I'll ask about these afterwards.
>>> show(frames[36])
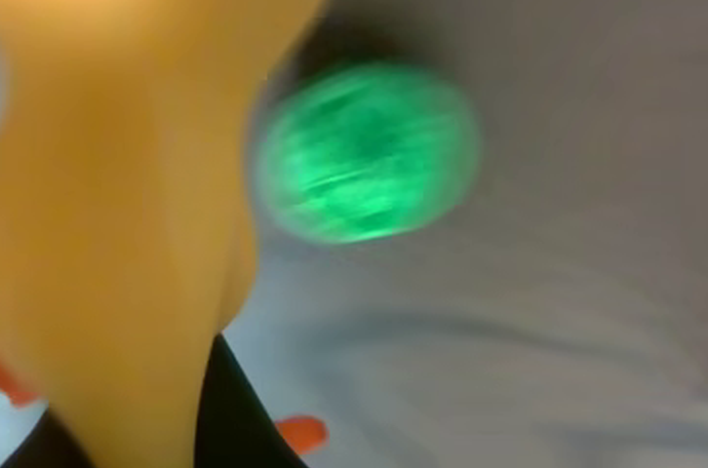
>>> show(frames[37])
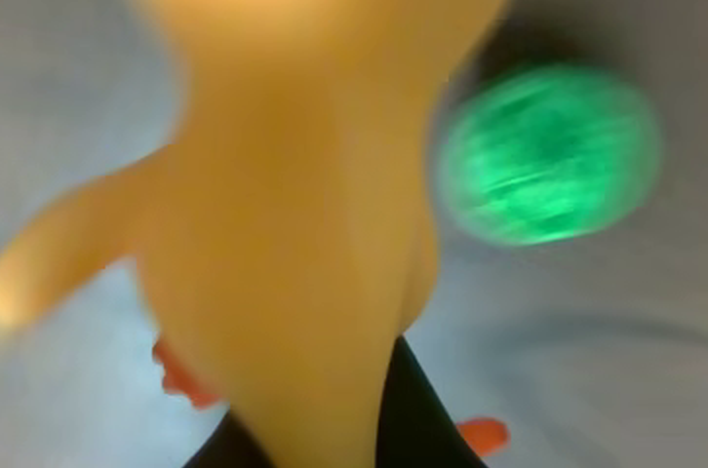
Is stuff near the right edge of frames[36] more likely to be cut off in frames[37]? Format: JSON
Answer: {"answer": "yes"}
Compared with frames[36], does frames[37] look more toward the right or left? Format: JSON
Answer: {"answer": "left"}
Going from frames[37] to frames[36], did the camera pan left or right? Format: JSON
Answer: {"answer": "right"}
